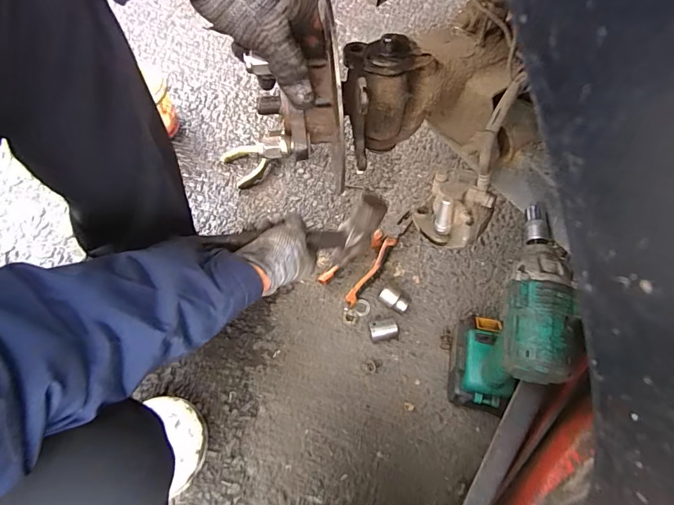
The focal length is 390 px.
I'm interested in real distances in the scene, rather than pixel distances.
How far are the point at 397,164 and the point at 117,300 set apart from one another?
559mm

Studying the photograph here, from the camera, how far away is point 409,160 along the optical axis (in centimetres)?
74.7

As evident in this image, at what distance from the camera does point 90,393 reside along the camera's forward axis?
0.281 metres

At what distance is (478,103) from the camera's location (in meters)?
0.395

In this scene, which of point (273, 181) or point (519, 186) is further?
point (273, 181)

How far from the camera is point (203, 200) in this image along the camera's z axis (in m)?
0.718

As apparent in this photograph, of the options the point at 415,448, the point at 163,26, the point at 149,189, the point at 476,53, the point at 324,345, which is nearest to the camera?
the point at 476,53

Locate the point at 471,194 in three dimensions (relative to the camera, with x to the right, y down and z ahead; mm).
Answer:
(153, -66, 447)

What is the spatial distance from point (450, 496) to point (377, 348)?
0.201 meters

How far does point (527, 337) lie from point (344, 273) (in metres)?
0.342

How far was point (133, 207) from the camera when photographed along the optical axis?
45.4 centimetres

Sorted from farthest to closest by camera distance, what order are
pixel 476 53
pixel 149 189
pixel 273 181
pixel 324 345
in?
pixel 273 181 → pixel 324 345 → pixel 149 189 → pixel 476 53

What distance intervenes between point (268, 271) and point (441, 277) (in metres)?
0.317

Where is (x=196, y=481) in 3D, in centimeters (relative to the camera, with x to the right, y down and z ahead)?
(-17.9, 29.3, 50.4)

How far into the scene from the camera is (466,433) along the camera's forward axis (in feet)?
1.701

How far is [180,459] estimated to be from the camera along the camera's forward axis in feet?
1.658

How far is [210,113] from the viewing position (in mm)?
827

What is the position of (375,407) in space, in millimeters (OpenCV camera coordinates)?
(52, 211, 536)

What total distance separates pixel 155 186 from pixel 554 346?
16.48 inches

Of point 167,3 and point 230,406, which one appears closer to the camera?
point 230,406

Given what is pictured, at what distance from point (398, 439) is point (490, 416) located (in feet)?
0.417

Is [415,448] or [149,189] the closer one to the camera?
[149,189]

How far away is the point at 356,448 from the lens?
20.30 inches
